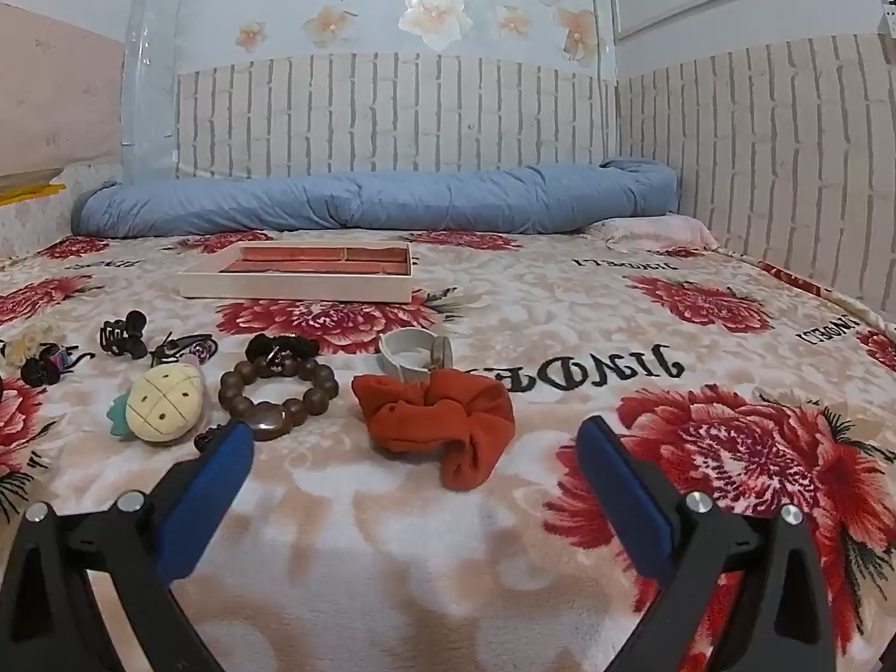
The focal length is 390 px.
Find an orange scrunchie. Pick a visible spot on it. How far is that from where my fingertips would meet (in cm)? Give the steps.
Where the fingertips would meet: at (416, 412), depth: about 12.9 cm
Orange scrunchie: at (462, 413), depth: about 20.2 cm
Forward = object depth - fingertip depth = 20.2 - 12.9 = 7.3 cm
Right of the fingertips: about 2.5 cm
Down from the fingertips: about 2.2 cm
Total distance = sqrt(forward^2 + right^2 + down^2) = sqrt(7.3^2 + 2.5^2 + 2.2^2) = 8.0 cm
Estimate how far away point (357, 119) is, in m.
1.346
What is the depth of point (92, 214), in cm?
94.5
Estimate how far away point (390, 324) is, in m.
0.444
